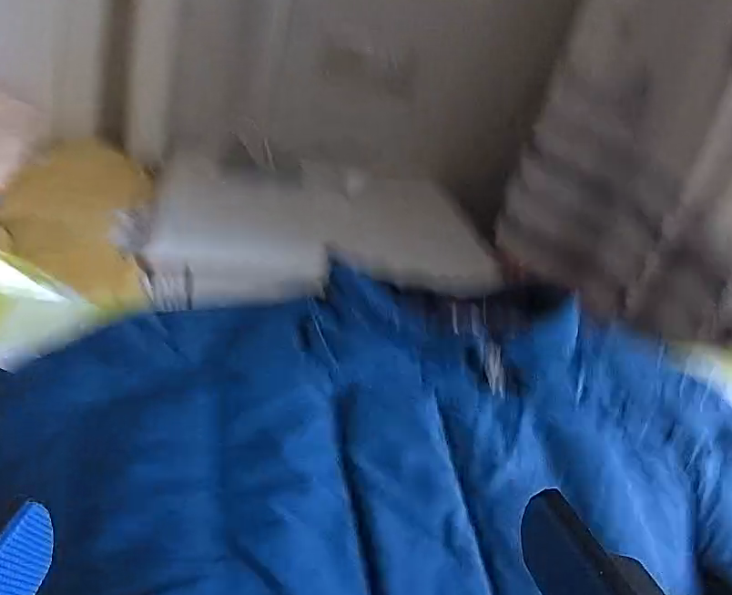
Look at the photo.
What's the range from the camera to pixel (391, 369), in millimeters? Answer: That's 313 mm.
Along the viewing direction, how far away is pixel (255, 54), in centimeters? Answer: The depth is 92.6 cm.
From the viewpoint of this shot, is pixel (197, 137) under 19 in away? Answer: Nope
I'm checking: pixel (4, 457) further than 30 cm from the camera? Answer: Nope
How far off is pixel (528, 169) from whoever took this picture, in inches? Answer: Looks like 35.4 in.
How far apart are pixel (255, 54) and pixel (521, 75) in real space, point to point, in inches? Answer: Close to 20.4 in.
